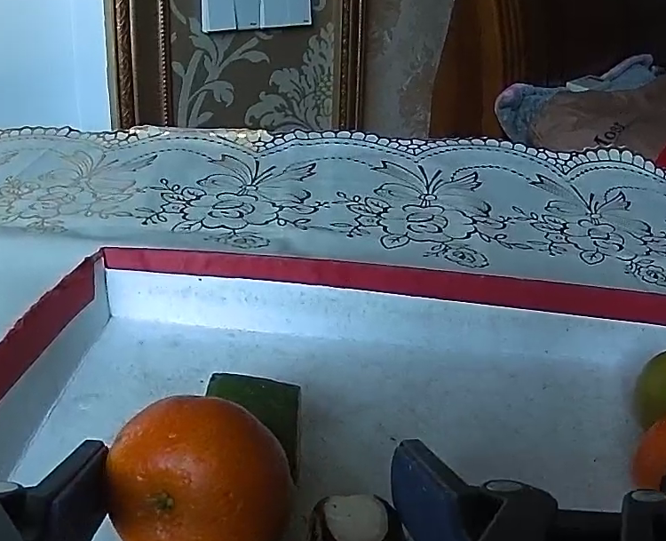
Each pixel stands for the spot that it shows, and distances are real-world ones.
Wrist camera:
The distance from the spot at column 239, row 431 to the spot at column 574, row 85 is 1276 millimeters.
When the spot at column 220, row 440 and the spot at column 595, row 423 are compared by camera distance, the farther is the spot at column 595, row 423.
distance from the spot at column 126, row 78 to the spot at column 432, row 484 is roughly 718 millimeters
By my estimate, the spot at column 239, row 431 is 133 millimeters from the camera.
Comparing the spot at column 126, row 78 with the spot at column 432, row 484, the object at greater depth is the spot at column 126, row 78.
